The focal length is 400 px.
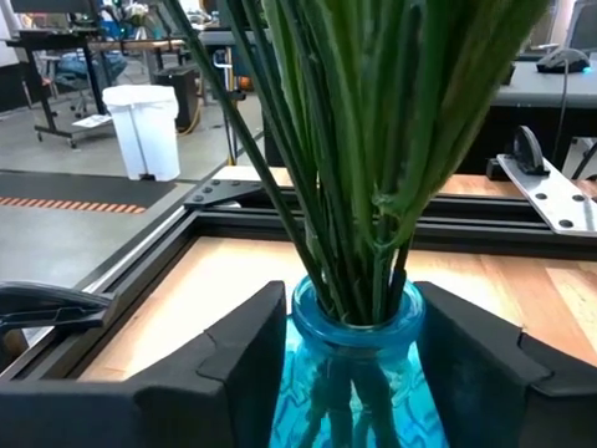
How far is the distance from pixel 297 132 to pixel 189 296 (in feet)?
0.683

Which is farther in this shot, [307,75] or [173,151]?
[173,151]

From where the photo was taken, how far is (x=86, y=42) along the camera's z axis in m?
3.576

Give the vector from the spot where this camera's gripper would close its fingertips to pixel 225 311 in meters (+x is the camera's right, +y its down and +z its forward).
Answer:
(-0.060, 0.035, 0.145)

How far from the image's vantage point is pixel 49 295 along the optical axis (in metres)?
0.217

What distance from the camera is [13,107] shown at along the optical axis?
4.533 m

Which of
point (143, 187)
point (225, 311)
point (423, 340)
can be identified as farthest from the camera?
point (143, 187)

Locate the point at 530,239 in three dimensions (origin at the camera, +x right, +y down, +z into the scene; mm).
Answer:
(172, 12, 291)

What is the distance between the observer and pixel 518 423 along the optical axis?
2.33 inches

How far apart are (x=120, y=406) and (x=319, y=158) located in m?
0.061

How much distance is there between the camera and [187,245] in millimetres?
324

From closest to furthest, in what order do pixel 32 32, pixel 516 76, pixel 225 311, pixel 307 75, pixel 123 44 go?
1. pixel 307 75
2. pixel 225 311
3. pixel 516 76
4. pixel 32 32
5. pixel 123 44

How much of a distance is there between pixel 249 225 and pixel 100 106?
14.139ft

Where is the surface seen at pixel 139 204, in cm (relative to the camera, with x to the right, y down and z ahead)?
(-96.0, -11.6, 247.6)

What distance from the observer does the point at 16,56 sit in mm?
4462

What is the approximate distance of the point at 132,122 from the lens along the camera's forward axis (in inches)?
103.33

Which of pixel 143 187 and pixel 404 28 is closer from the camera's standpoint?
pixel 404 28

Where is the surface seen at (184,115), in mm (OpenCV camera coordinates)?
(-1021, -977, 3663)

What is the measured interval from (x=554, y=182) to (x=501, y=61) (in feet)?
1.193

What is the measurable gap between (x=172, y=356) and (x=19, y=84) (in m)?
5.683

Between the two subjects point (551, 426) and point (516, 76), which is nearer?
point (551, 426)

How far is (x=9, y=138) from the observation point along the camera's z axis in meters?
3.865

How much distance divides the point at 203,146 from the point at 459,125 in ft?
11.755

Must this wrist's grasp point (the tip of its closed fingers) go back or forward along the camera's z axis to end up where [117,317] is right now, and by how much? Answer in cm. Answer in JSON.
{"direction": "forward", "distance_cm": 13.5}

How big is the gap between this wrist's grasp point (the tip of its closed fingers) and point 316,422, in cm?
3.2

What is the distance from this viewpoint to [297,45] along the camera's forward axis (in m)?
0.074

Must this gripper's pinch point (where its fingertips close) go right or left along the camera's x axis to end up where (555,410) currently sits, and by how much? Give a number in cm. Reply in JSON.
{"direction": "right", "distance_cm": 1.9}
